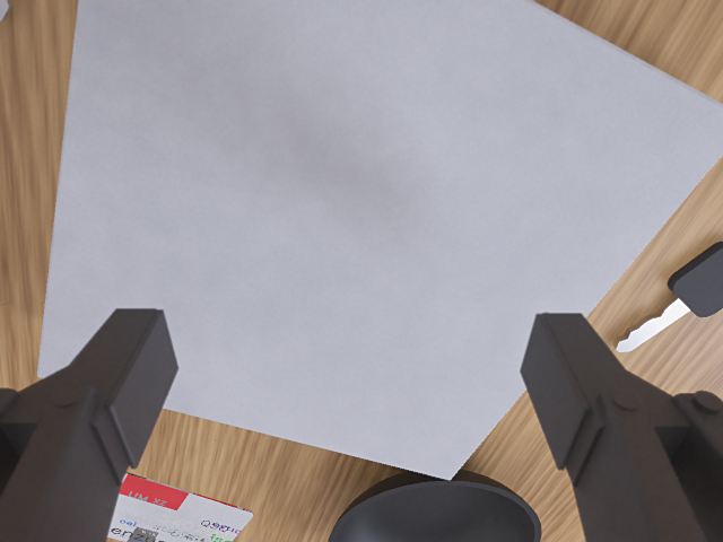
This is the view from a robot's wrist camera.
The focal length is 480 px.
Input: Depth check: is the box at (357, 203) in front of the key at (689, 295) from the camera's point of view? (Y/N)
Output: Y
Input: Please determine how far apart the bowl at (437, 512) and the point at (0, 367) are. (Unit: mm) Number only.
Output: 197
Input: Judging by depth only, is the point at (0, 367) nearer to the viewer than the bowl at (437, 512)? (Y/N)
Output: Y
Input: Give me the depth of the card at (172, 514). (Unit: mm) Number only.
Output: 232
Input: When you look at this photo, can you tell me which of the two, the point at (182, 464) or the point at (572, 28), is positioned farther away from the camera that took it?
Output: point at (182, 464)
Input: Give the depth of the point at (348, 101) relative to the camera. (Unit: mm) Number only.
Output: 110
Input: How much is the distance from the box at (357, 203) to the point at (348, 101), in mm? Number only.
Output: 26
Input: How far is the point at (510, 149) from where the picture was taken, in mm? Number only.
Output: 118
